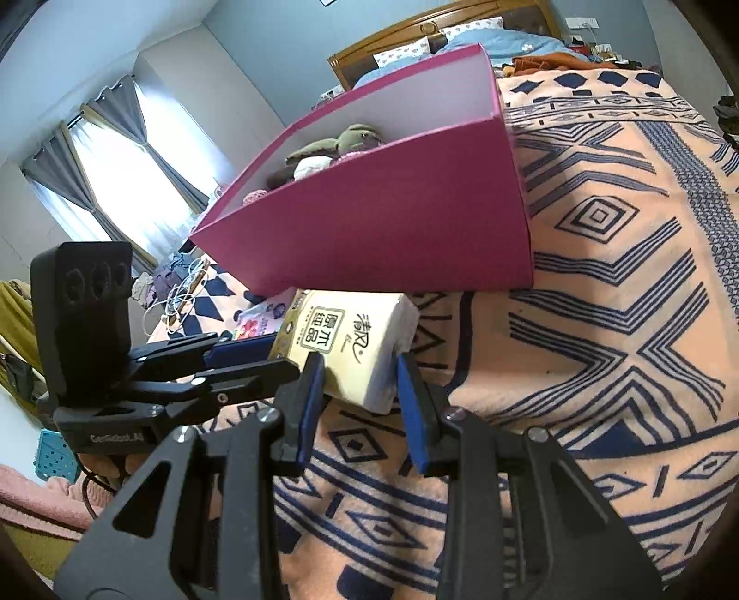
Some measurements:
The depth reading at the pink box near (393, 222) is 5.6 in.
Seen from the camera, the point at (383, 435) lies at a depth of 5.6 in.
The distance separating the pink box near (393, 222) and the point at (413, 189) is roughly 1.0 in.
